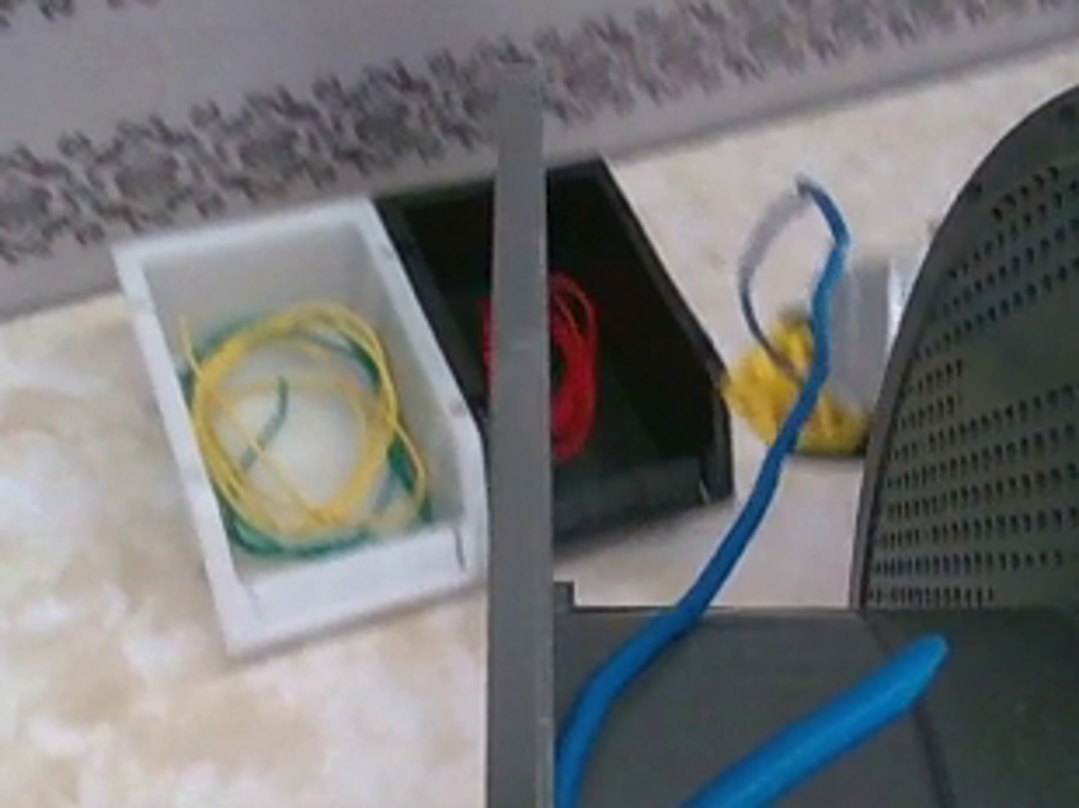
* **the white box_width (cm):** 12.0
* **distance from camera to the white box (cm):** 63.0
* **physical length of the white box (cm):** 18.7
